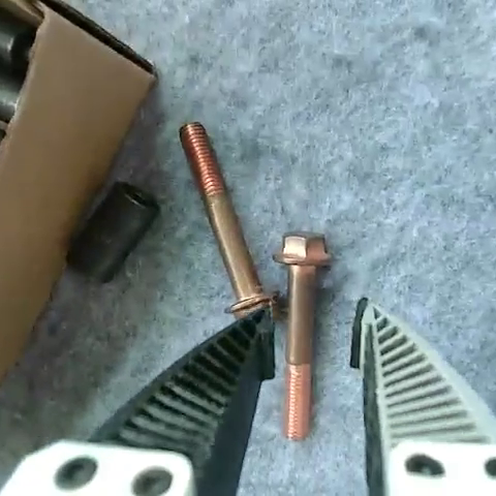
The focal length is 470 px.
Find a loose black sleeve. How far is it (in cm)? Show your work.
Pixel: (113, 230)
Endpoints: (81, 274), (142, 190)
Size in the image = √((142 − 81)² + (274 − 190)²) = 104 px
Actual size ≈ 3.6 cm
Depth = focal length × actual size / size in the image = 470 × 3.6 / 104 = 16.3 cm
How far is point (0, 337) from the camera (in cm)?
16.2
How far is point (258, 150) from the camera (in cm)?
16.0
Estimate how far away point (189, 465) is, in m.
0.072
